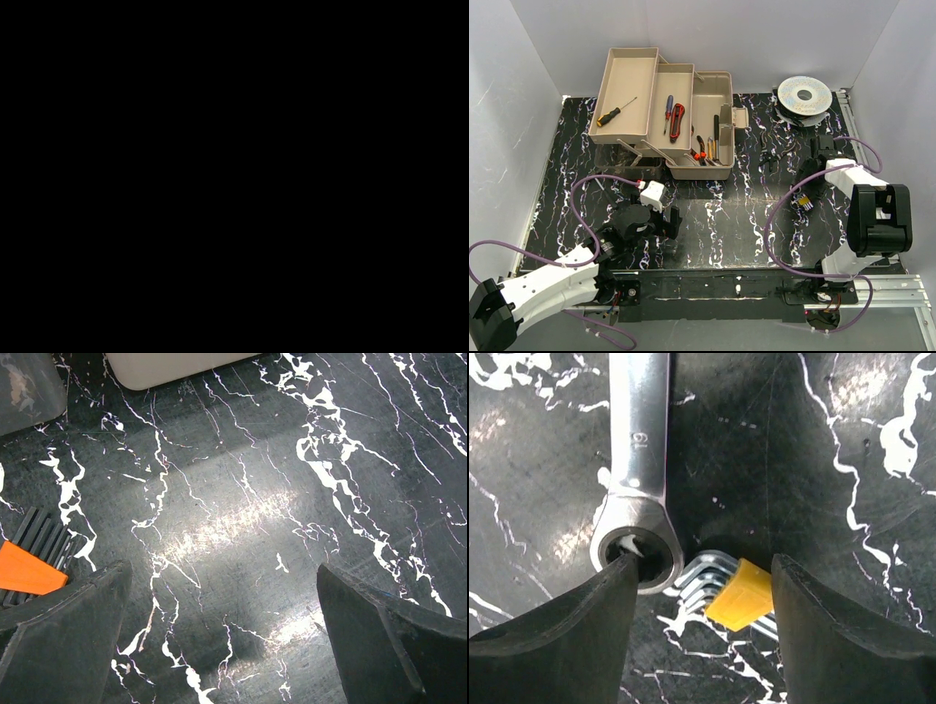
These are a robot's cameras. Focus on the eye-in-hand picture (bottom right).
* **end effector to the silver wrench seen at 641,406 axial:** 0.027 metres.
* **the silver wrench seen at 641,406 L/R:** Left.
